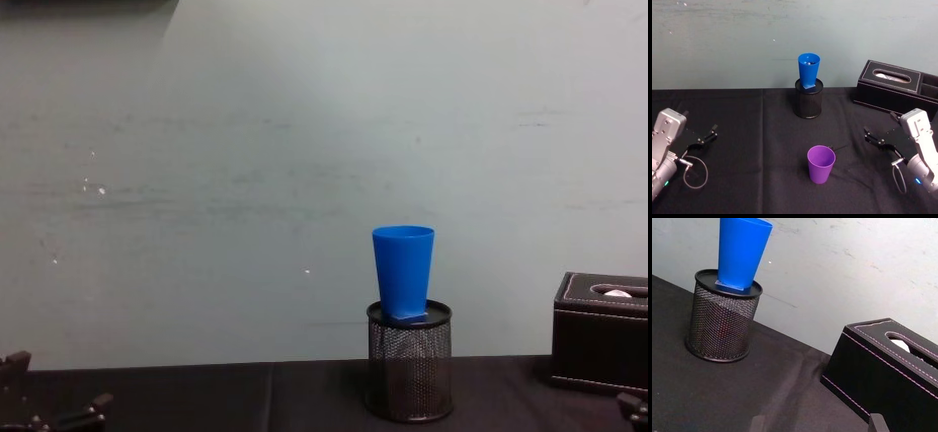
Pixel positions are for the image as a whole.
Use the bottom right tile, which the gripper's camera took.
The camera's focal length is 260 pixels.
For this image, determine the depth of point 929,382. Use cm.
Around 25.1 cm
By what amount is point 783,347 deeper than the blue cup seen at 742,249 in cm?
Around 11.5 cm
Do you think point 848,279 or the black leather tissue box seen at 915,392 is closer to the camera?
The black leather tissue box seen at 915,392
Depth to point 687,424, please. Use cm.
Around 23.5 cm
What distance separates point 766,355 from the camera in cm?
Around 38.3 cm
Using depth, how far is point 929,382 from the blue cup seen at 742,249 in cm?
Around 25.0 cm
